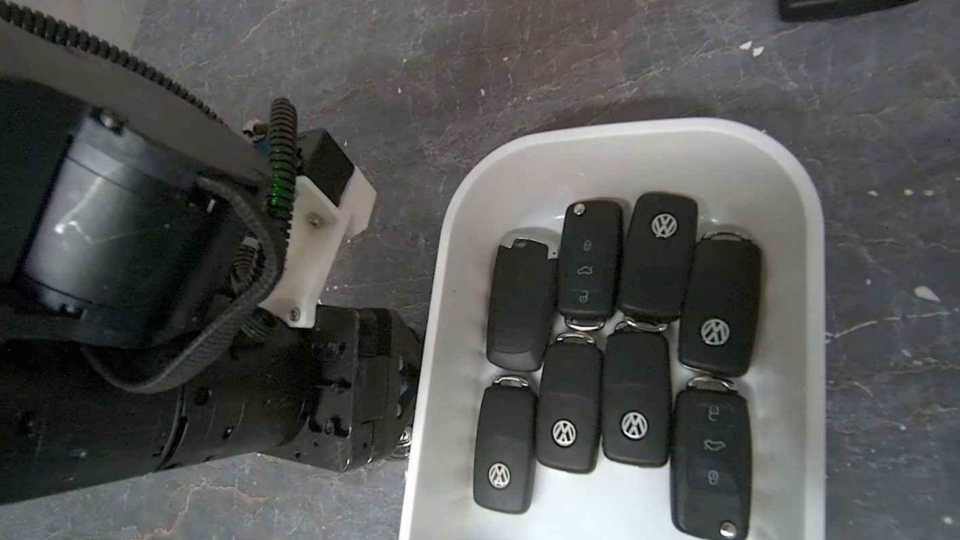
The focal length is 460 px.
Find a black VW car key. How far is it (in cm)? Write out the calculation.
Position in the image: (664, 215)
Opposite edges: (647, 322), (668, 193)
Size in pixels = √((668 − 647)² + (322 − 193)²) = 131 px
Actual size ≈ 6.5 cm
Distance from the camera = focal length × actual size ÷ size in pixels = 460 × 6.5 ÷ 131 = 22.8 cm
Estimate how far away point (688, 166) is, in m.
0.218
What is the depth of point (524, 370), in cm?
26.2
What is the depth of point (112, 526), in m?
0.387
